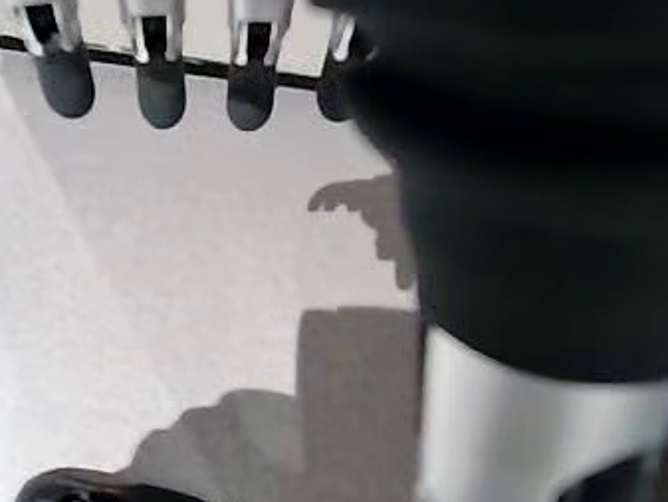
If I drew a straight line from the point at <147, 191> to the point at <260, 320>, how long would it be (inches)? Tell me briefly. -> The real-world distance between the point at <147, 191> and the point at <260, 320> is approximately 7.0 in.
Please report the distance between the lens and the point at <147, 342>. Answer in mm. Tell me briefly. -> The point at <147, 342> sits 555 mm from the camera.
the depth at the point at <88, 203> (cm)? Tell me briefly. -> The range from the camera to the point at <88, 203> is 58.6 cm.
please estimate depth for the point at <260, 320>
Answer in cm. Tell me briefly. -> The camera is separated from the point at <260, 320> by 60.2 cm.
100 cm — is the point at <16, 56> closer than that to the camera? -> Yes
